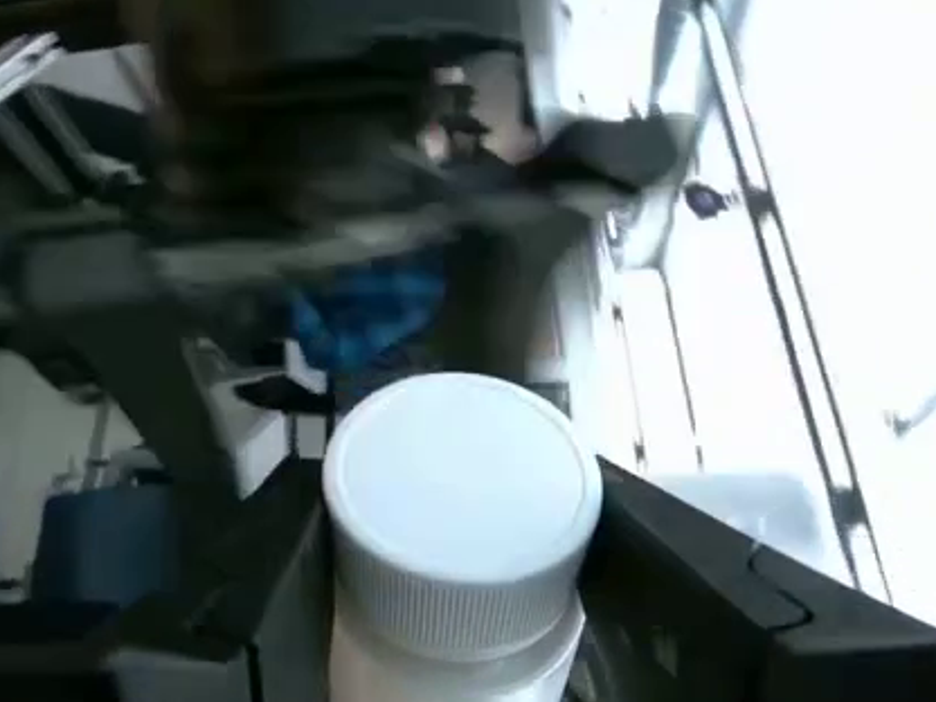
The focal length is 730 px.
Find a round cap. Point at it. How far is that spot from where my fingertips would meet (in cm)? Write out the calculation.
Where the fingertips would meet: pixel (444, 481), depth ≈ 11.0 cm
Round cap: pixel (464, 482), depth ≈ 9.3 cm
Forward = object depth - fingertip depth = 9.3 - 11.0 = -1.7 cm
Right of the fingertips ≈ 0.1 cm
Down from the fingertips ≈ -0.3 cm
Total distance = √(forward² + right² + down²) = √((-1.7)² + 0.1² + (-0.3)²) = 1.7 cm
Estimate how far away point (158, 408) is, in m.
0.145
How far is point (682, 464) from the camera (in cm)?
270.1
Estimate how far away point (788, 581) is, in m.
0.067
